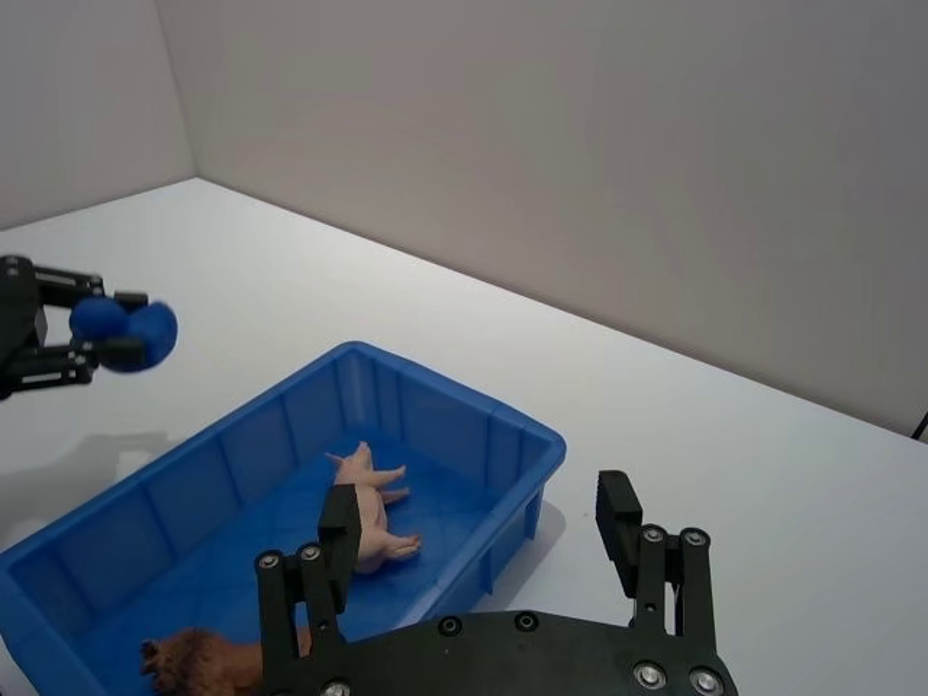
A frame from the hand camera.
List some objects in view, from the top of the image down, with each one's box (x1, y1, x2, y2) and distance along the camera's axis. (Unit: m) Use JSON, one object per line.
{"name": "blue plastic bin", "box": [0, 342, 566, 696], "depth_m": 0.329}
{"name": "pink pig toy", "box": [326, 442, 420, 573], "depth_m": 0.319}
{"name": "brown lion toy", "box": [141, 628, 312, 696], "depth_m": 0.253}

